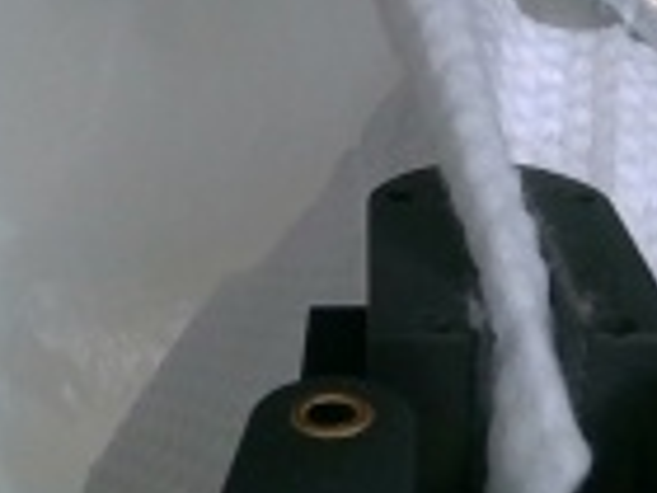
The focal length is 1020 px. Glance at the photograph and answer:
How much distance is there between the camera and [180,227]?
11.45 inches

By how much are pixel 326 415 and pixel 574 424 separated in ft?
0.068

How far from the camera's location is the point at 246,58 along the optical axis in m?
0.258

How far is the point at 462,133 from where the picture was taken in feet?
0.314

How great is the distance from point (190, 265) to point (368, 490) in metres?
0.236

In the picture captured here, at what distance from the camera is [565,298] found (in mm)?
84

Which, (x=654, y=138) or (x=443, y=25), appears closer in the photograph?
(x=443, y=25)

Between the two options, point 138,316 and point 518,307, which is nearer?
point 518,307

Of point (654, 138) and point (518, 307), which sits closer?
point (518, 307)

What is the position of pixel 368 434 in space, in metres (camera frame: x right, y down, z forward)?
(0.003, 0.012, 0.068)

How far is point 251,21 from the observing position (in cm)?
24.8

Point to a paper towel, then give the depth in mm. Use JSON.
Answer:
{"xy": [462, 91], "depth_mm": 97}

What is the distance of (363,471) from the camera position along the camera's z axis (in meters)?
0.065

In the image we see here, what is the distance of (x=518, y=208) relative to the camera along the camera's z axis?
0.093 metres

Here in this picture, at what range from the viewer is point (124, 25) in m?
0.246

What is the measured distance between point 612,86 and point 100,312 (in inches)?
7.28

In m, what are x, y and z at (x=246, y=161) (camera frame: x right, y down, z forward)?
(-0.022, -0.024, 0.284)

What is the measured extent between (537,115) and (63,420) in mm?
185
